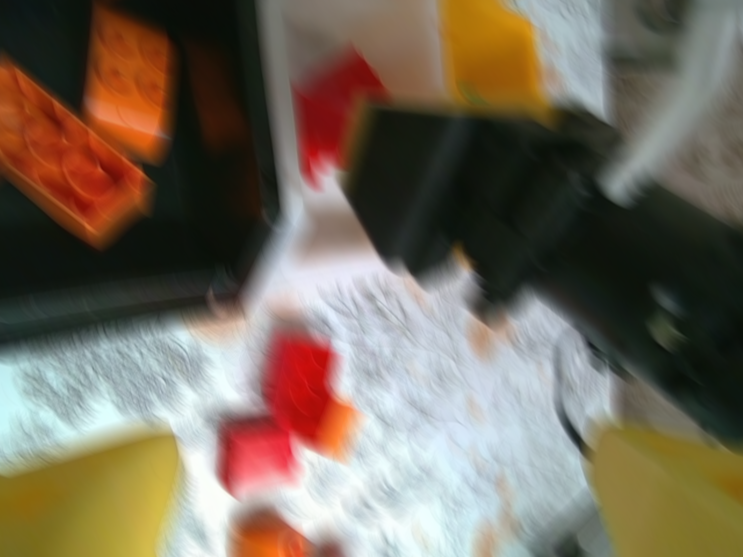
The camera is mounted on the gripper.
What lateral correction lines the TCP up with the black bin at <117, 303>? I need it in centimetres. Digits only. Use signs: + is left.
10.5

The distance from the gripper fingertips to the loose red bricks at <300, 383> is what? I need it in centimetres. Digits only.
17.5

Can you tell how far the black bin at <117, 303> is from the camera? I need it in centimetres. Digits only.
17.9

